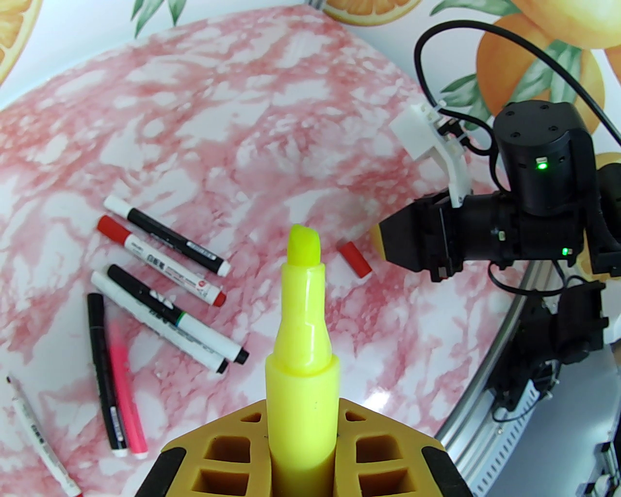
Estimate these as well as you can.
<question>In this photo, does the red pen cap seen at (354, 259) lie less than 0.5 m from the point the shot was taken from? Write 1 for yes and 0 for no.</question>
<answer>1</answer>
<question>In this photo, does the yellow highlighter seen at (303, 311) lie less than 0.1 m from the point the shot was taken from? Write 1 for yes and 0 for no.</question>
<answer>1</answer>
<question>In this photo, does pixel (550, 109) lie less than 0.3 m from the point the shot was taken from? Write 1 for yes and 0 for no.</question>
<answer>1</answer>
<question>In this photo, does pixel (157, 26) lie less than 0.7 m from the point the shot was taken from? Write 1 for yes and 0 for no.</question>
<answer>1</answer>
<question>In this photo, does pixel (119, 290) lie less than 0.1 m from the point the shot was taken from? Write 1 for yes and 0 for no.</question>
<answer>0</answer>
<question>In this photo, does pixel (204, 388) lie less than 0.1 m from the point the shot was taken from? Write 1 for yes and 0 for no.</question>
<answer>0</answer>
